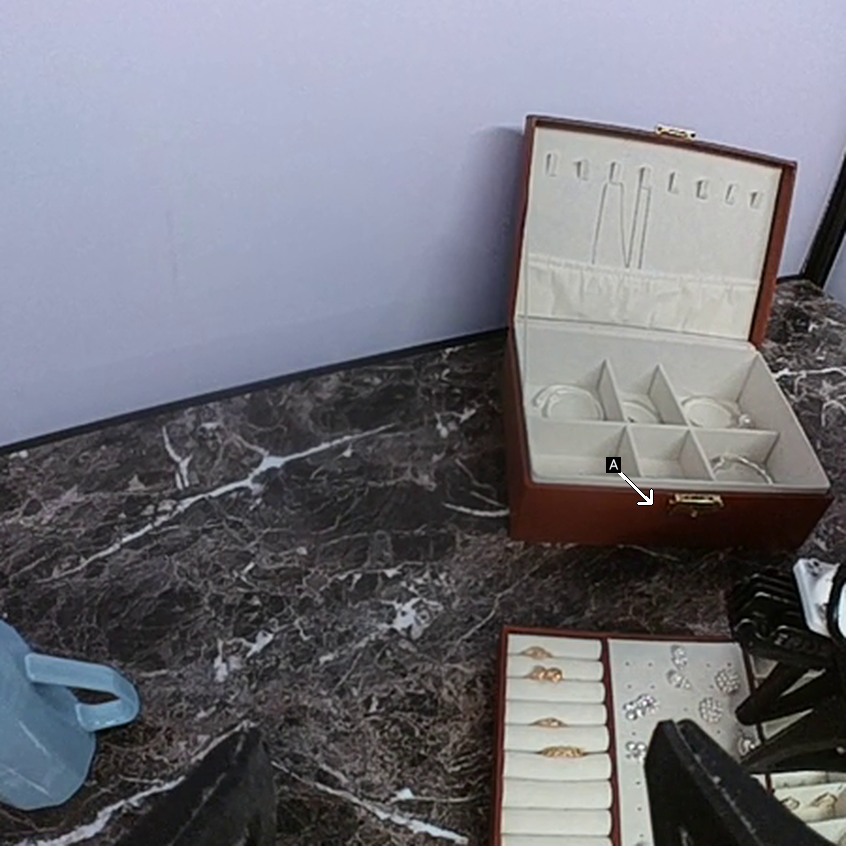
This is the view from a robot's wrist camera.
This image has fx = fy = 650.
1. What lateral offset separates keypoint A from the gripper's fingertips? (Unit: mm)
Close to 128 mm right.
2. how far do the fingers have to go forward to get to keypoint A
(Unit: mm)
285 mm.
